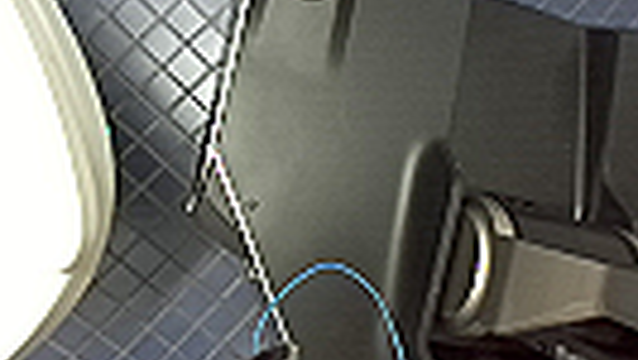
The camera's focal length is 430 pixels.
More than 40 cm between the camera and the dark blue checked floor @ 160,69?
1: Yes 2: No
1: Yes
Estimate how far from the lens the surface at 79,180 is.
1: 16.9 cm 2: 24.7 cm 3: 36.2 cm
2: 24.7 cm
Between the surface at 79,180 and the dark blue checked floor @ 160,69, how far is it?
1: 103.3 cm 2: 47.2 cm
2: 47.2 cm
Along the viewing direction, how far away is the surface at 578,314?
1: 43.2 cm 2: 11.1 cm 3: 17.5 cm 4: 27.5 cm
4: 27.5 cm
The surface at 573,170 or the surface at 136,242: which one is nearer the camera?
1: the surface at 573,170 2: the surface at 136,242
1: the surface at 573,170
Range to the surface at 304,31?
1: 24.0 cm 2: 42.3 cm 3: 13.6 cm 4: 74.6 cm
2: 42.3 cm
What's the z-distance of the surface at 616,189 from the camera?
1: 29.3 cm 2: 47.0 cm
2: 47.0 cm
i need the depth for the surface at 362,180
1: 14.9 cm 2: 8.8 cm 3: 42.0 cm 4: 25.0 cm
3: 42.0 cm
